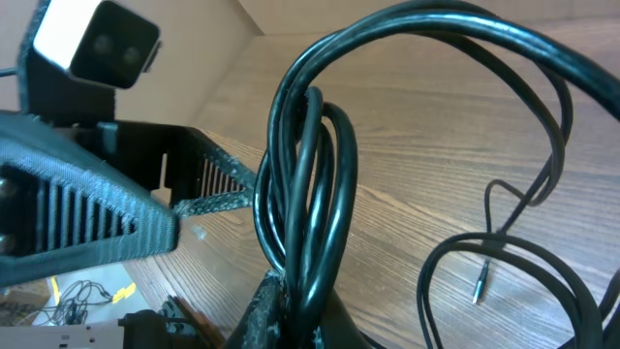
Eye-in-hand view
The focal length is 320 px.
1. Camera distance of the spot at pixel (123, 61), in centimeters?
About 16.8 centimeters.
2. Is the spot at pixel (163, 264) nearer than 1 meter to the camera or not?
Yes.
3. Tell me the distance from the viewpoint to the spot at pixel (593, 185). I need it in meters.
Its depth is about 0.374 meters.
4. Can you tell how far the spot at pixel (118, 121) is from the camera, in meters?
About 0.177 meters.
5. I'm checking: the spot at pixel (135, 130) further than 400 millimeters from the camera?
No.
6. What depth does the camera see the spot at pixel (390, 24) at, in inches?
The depth is 3.5 inches.
